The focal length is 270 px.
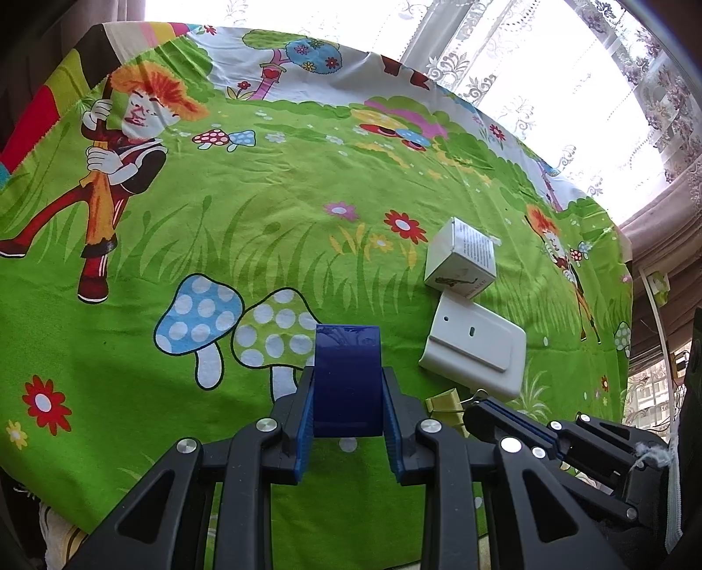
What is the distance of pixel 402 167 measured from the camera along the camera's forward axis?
26.5 cm

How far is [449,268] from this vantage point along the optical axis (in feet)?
0.571

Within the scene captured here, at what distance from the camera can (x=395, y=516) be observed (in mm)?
118

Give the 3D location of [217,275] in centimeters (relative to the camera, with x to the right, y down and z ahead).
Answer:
(-7.5, -1.7, 14.6)

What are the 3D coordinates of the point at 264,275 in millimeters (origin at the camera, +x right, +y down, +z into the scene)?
(-49, -17, 156)

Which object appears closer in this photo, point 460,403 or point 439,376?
point 460,403

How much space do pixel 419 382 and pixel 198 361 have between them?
0.128 meters

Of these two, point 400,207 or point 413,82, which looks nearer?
point 400,207

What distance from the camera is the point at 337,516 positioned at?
11.0cm

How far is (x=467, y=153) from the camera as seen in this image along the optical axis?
1.165 ft

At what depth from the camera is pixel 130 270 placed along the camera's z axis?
12.6 centimetres

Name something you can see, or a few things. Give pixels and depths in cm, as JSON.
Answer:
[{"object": "dark blue block", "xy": [347, 351], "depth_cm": 10.9}, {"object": "clip", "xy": [441, 404], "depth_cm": 14.5}]

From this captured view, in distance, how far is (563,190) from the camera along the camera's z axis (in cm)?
42.4

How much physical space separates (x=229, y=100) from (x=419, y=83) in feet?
1.084

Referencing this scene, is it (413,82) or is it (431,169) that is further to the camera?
(413,82)

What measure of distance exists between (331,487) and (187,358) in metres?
0.100

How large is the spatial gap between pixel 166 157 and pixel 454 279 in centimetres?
25.6

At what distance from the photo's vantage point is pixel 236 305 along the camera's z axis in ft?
0.468
